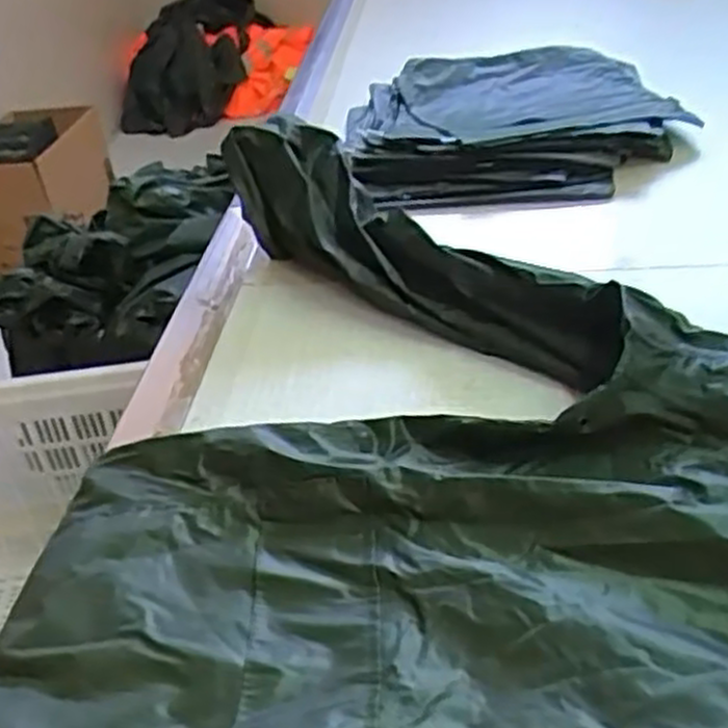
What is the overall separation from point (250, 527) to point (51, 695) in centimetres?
13.1

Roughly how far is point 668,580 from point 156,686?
0.832ft

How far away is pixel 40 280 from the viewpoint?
145.4 centimetres

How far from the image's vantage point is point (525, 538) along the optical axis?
1.442ft

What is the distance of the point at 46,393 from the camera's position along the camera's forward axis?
137.4cm

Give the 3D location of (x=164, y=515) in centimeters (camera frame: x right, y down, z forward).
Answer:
(-11.5, 8.7, 47.9)

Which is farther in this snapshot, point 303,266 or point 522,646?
point 303,266

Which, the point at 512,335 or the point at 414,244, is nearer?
the point at 512,335

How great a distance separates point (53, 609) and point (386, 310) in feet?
1.099

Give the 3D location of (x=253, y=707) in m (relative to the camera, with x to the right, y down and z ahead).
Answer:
(-0.050, 0.156, 0.376)

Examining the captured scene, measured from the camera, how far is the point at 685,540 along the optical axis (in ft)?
1.344

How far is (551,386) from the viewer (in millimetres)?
562

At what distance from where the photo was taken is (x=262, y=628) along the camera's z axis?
417 mm

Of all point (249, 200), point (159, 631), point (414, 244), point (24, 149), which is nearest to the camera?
point (159, 631)

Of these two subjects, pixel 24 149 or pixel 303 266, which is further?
pixel 24 149

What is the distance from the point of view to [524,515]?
17.48 inches

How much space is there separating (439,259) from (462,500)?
228 millimetres

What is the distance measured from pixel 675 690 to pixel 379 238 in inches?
16.82

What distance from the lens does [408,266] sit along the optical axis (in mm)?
655

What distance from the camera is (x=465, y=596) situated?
0.406m

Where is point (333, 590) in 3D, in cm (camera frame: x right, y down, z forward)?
(-1.6, 11.8, 43.1)

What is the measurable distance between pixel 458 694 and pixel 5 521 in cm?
134.2

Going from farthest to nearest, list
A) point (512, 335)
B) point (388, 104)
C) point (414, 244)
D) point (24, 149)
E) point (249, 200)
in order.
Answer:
point (24, 149) > point (388, 104) > point (249, 200) > point (414, 244) > point (512, 335)
